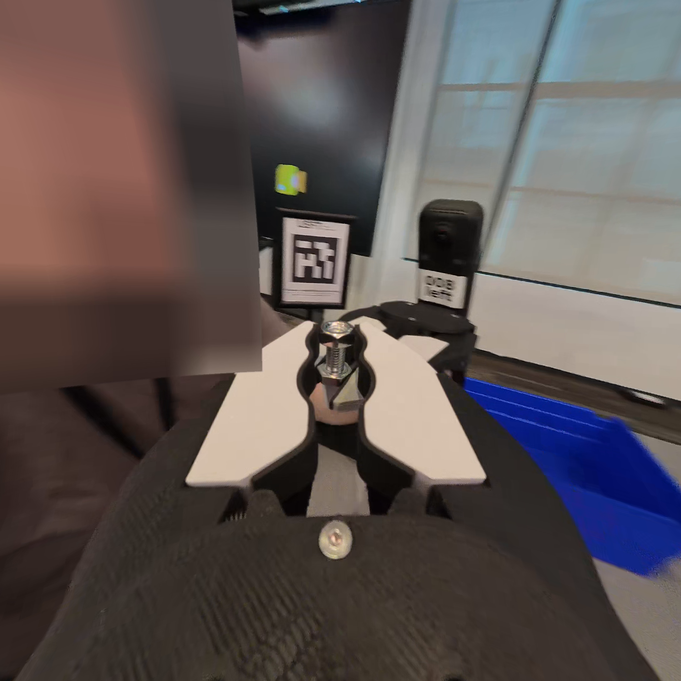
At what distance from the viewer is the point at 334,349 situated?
140 mm

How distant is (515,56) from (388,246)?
159.6 centimetres

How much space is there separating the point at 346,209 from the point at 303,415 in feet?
4.922

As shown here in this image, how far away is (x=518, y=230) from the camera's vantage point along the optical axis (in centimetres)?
245.4

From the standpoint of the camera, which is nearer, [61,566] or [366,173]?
[61,566]

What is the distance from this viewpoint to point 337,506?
380 mm

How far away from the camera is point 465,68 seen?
2250 millimetres

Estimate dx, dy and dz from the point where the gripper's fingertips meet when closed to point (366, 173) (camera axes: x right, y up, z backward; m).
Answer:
(0.121, 0.768, -1.181)

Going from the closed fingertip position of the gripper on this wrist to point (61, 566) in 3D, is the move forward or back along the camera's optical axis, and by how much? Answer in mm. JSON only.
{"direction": "forward", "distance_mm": 128}

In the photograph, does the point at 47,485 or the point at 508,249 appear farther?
the point at 508,249

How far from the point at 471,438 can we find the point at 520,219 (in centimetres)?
297.9

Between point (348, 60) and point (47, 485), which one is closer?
point (47, 485)

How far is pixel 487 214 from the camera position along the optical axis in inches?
98.44

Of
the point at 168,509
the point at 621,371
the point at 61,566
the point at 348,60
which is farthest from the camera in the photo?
the point at 621,371

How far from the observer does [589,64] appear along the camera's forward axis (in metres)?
1.994

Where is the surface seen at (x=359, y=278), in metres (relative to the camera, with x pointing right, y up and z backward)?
(0.191, 0.615, -2.824)

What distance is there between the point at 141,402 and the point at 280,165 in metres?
1.521

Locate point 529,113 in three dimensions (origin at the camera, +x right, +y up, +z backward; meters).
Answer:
(1.447, 1.744, -2.193)

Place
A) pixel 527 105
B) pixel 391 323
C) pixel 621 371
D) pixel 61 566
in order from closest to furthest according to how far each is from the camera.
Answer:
1. pixel 391 323
2. pixel 61 566
3. pixel 527 105
4. pixel 621 371

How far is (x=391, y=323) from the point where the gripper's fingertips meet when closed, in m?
0.085

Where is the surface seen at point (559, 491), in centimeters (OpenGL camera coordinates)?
(25.5, -17.6, -33.3)

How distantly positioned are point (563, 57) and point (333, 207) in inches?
85.80

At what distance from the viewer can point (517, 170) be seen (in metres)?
2.331

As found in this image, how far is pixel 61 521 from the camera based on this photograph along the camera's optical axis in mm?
261

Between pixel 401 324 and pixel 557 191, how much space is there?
9.535 ft

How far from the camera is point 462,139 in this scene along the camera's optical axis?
240.1cm

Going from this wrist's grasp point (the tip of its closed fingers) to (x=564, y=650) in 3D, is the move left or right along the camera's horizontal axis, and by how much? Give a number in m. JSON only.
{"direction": "right", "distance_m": 0.032}
